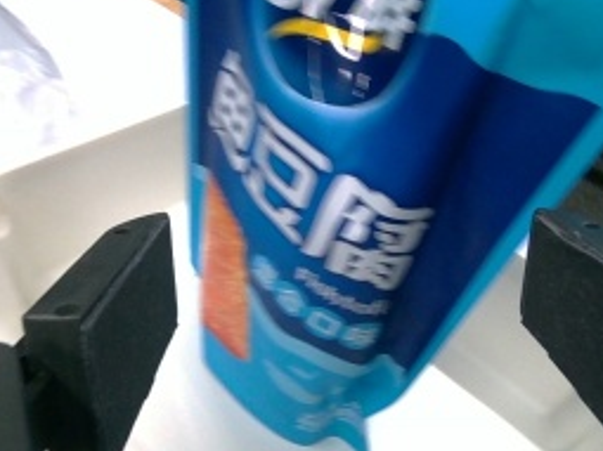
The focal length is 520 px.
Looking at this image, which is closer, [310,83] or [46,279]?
[310,83]

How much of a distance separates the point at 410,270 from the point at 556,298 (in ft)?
0.266

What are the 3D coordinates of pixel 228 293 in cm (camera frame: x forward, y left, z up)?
(22.3, 3.1, -2.9)

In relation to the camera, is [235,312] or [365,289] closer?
[365,289]

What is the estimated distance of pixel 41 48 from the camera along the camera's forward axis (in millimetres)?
349

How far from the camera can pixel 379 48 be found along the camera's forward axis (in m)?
0.127

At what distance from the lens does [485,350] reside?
29.3 cm

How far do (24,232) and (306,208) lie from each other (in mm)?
192

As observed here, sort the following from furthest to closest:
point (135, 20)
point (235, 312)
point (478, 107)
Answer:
point (135, 20) > point (235, 312) > point (478, 107)

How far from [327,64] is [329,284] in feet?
0.237

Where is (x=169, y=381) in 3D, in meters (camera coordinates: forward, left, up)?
(0.274, 0.070, -0.082)

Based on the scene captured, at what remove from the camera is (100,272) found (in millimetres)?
76

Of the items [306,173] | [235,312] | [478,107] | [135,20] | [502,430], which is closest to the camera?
[478,107]

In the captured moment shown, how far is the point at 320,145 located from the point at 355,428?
14.3 cm

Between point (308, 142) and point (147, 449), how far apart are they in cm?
18.1

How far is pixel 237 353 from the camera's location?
0.792 feet

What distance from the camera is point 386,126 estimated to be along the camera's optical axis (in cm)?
13.5

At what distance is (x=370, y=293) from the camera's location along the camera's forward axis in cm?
17.0

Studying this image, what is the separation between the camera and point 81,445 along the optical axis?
70mm

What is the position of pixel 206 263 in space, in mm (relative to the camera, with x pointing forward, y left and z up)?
(230, 42, -17)

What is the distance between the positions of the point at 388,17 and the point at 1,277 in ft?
0.743

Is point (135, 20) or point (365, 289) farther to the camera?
point (135, 20)

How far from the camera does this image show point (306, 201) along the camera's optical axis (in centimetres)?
16.2
